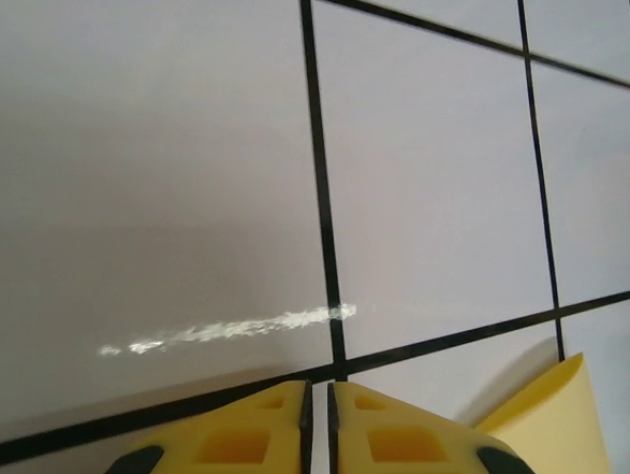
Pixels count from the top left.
Prompt: Next, the distance between pixel (263, 418) and pixel (274, 195). (in cm)
Response: roughly 5.1 cm

Prompt: Next, the distance between pixel (601, 94) and pixel (427, 257). (in cm)
Response: roughly 13.8 cm

Prompt: Next, the distance between pixel (206, 420) and pixel (403, 142). (in cm)
Response: roughly 9.2 cm

Prompt: depth of pixel (427, 257)
(in cm)
Response: roughly 12.7 cm

